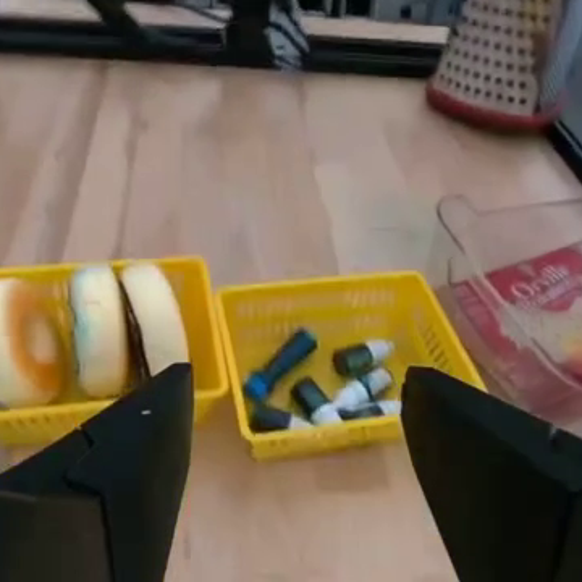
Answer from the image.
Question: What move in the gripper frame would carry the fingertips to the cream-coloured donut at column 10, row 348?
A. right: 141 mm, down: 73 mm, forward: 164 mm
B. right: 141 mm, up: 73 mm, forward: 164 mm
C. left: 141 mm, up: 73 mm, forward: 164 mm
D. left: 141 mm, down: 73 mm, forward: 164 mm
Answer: D. left: 141 mm, down: 73 mm, forward: 164 mm

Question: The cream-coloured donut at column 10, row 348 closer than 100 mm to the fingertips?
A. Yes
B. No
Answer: B. No

